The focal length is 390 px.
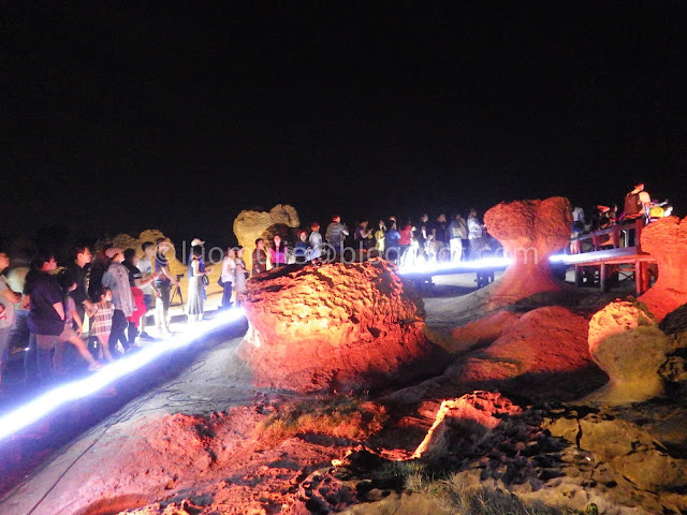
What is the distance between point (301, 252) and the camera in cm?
968

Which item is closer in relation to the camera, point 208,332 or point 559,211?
point 208,332

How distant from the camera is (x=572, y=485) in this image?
1.77 meters

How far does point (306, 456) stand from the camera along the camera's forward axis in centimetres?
335

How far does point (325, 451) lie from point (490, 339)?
4.88 meters

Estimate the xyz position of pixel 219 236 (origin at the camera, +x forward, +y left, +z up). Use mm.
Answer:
(20906, 6577, 1110)

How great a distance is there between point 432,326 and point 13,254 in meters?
8.17

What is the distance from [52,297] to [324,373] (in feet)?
11.6

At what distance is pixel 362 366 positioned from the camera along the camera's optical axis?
19.0ft

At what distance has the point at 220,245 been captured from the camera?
18.7 m

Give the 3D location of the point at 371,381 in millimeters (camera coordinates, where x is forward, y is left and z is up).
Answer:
(5652, -408, -1778)

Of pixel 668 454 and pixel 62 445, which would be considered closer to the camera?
pixel 668 454

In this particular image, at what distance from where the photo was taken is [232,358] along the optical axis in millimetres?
6219

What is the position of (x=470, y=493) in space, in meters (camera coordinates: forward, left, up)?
(1.92, -0.62, -1.15)

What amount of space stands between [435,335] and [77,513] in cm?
550

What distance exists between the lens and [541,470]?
6.20ft

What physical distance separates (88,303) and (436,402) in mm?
5030

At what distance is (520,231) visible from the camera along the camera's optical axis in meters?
9.59

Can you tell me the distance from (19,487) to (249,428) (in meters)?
2.00

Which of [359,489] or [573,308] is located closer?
[359,489]

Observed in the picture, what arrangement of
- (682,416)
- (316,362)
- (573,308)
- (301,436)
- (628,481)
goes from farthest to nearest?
(573,308) → (316,362) → (301,436) → (682,416) → (628,481)

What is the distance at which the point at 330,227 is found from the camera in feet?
31.3

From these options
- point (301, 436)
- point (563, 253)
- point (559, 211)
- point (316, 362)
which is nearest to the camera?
point (301, 436)
